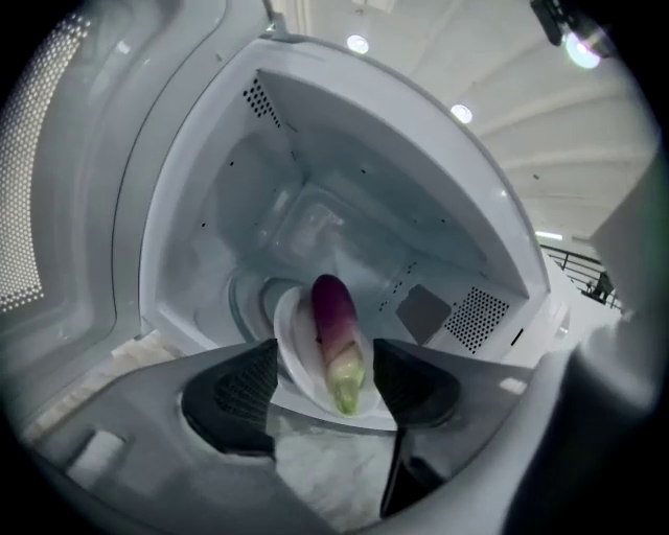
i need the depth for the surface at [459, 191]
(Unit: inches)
3.0

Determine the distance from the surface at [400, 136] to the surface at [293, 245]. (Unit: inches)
11.3

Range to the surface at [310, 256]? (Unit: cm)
33.5

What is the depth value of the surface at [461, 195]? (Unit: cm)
7.8

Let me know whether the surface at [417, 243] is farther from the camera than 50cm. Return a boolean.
false

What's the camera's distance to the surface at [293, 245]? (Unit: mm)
325

